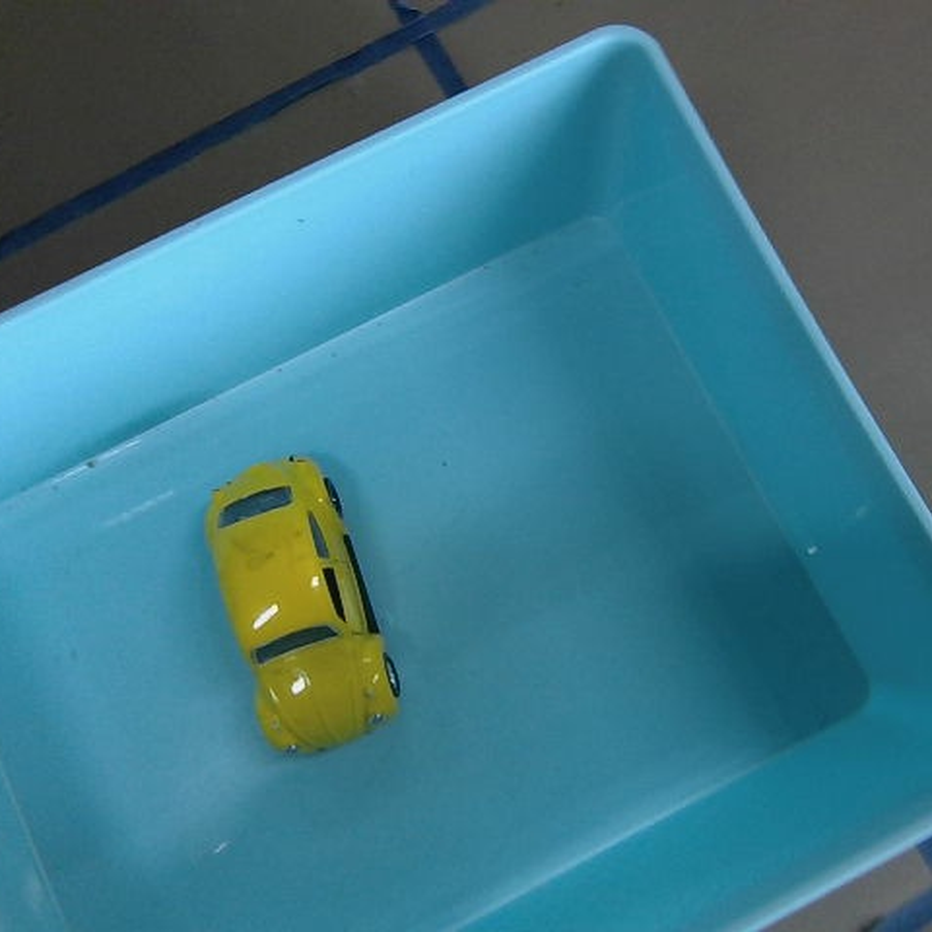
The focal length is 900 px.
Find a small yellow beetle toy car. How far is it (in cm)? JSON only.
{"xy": [282, 548], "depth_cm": 33.0}
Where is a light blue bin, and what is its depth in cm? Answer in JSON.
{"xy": [709, 670], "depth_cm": 35.6}
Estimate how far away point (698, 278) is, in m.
0.334
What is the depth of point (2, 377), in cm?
29.7
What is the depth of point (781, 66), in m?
0.399
